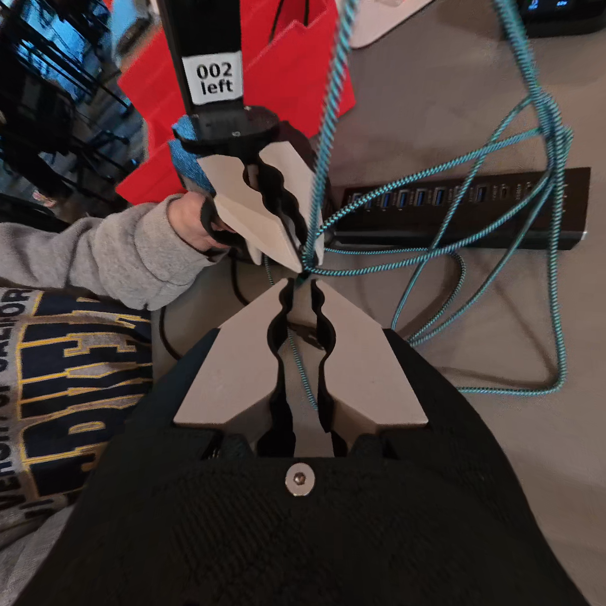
Could you check which is nearer to the camera, the grey table @ [426, 98] or the point at [566, 109]?

The point at [566, 109]

Of the point at [303, 225] and the red bag @ [288, 82], is the latter farther from the camera?

Yes

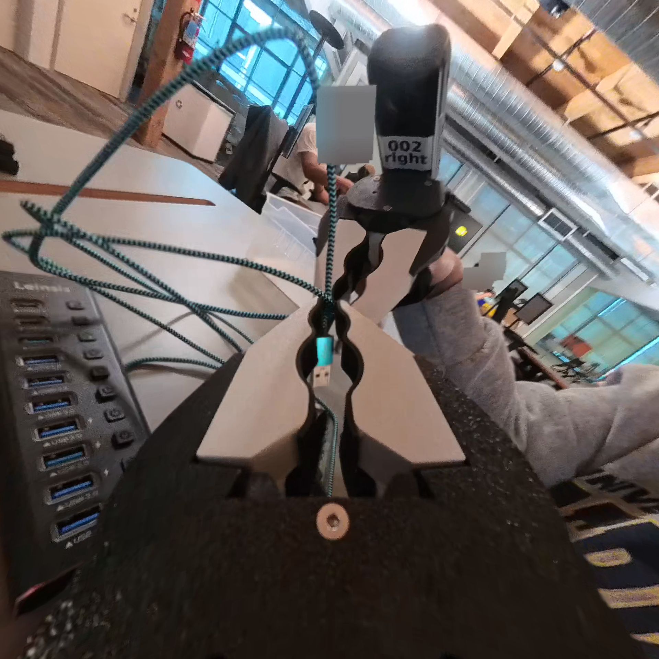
Could you check which is nearer to the camera, the black many-port USB hub @ [60, 428] or the point at [475, 83]?

The black many-port USB hub @ [60, 428]

Of the point at [226, 400] and the point at [160, 126], is the latter farther from the camera?

Yes

